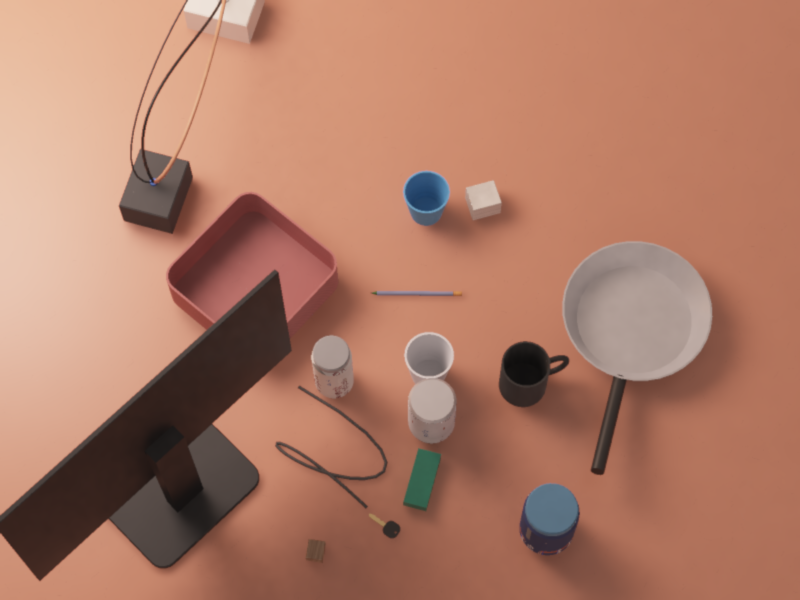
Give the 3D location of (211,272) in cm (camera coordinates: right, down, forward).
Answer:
(-30.9, -4.5, 304.4)

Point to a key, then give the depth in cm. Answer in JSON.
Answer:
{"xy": [387, 527], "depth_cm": 288.4}

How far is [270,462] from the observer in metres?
2.93

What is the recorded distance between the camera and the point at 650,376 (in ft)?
9.65

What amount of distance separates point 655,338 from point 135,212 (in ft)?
2.85

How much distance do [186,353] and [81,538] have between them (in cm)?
38.9

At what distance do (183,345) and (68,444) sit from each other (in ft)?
0.79

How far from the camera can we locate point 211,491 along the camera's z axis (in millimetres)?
2899

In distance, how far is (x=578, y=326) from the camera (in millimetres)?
3005

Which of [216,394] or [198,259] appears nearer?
[216,394]

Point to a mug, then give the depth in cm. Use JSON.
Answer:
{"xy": [527, 373], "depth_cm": 297.6}

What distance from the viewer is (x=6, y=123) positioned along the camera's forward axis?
3149 mm

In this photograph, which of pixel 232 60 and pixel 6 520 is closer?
pixel 6 520

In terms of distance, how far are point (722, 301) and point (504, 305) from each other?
0.35m

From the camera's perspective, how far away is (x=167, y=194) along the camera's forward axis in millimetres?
3028

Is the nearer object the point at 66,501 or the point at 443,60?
the point at 66,501

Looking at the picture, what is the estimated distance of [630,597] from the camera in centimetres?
284.5

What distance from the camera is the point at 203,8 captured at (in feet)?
10.36

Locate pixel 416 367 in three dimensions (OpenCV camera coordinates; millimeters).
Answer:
(26, 108, 2980)
